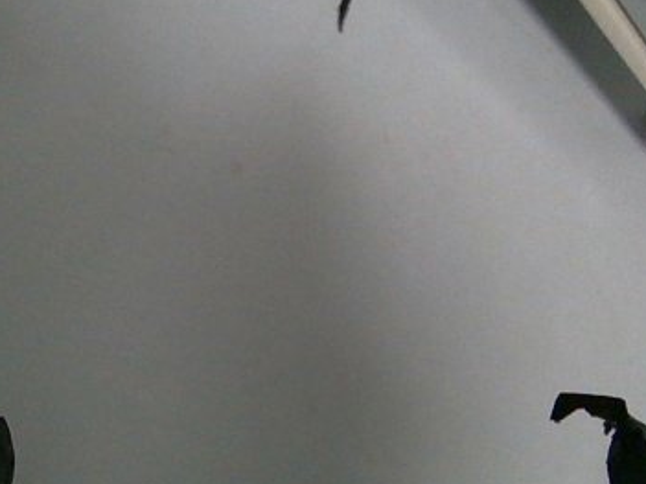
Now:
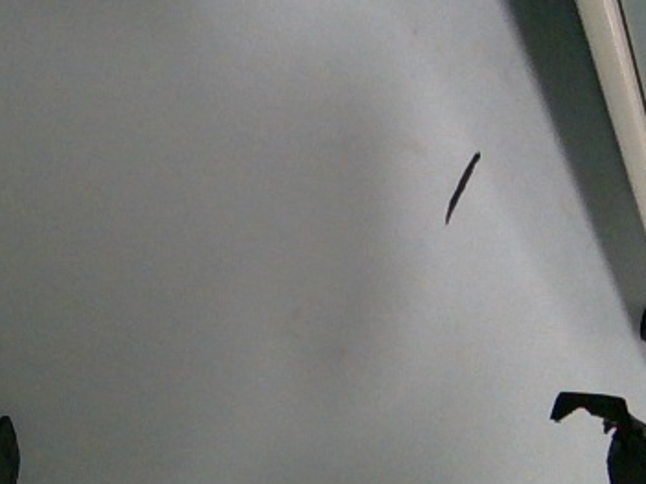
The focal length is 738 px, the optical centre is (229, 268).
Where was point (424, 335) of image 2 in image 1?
[344, 152]
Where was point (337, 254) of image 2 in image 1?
[200, 69]
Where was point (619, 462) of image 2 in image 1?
on the gripper
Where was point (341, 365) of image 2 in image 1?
[239, 184]
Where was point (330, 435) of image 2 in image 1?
[245, 258]
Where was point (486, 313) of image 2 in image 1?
[425, 127]
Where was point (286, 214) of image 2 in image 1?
[120, 30]
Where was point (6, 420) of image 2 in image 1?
on the gripper
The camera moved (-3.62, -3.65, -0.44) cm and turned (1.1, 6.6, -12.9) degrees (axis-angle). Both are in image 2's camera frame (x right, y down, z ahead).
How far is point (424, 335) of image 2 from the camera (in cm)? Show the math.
Match in image 1: (344, 152)
Lens distortion: small
Corrected for the turn = (344, 152) rotated by (-1.1, -6.6, 12.9) degrees = (280, 186)
Disparity in y = 186 - 335 = -149 px
Pixels from centre = 186 - 268 = -82 px
Depth = (focal length * move down - pixels from centre * move ahead) / disparity = (738 * (-3.65) - (-82) * (-0.44)) / (-149) = (-2693.7 - 36.08) / (-149) = -2729.78 / (-149) = 18.3 cm
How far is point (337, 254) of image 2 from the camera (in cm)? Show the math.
Match in image 1: (200, 69)
Lens distortion: small
Corrected for the turn = (200, 69) rotated by (-1.1, -6.6, 12.9) degrees = (159, 72)
Disparity in y = 72 - 254 = -182 px
Pixels from centre = 72 - 268 = -196 px
Depth = (focal length * move down - pixels from centre * move ahead) / disparity = (738 * (-3.65) - (-196) * (-0.44)) / (-182) = (-2693.7 - 86.24) / (-182) = -2779.94 / (-182) = 15.3 cm
